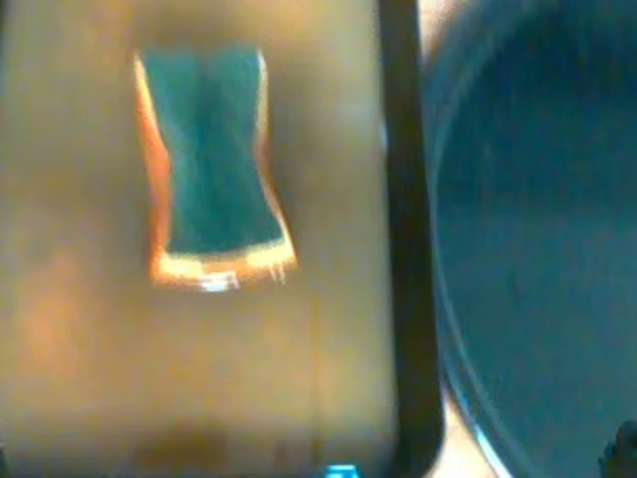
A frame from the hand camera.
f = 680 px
(1) Depth to the brown tray at pixel (61, 298), please.
Solution: 0.265 meters
(2) With point (441, 386) as zero, what's the depth of point (512, 384)?
Solution: 0.039 meters
(3) Judge whether the black tray at pixel (422, 256) lies more than 0.1 meters away from the camera. True or false?
Solution: true
(4) Along the viewing direction, how far away is point (63, 284)?
Solution: 0.267 meters
(5) Estimate depth: point (401, 80).
Solution: 0.298 meters
(6) What's the depth of point (283, 135) in this frame?
Solution: 0.301 meters
